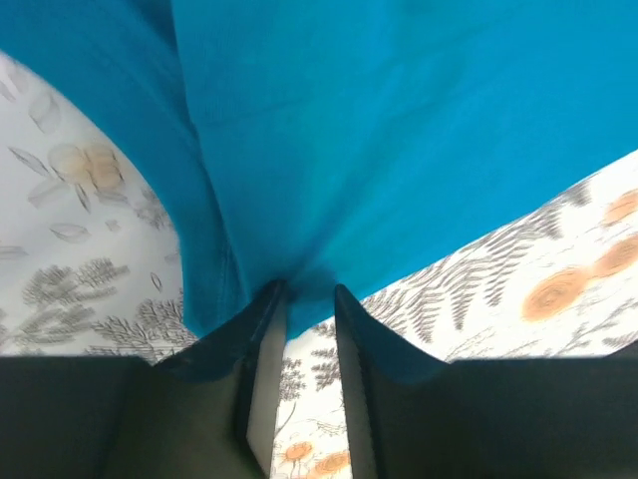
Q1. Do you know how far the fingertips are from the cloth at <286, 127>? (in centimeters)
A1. 6.2 cm

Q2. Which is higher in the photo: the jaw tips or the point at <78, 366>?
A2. the jaw tips

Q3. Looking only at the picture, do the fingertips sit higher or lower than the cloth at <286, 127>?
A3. lower

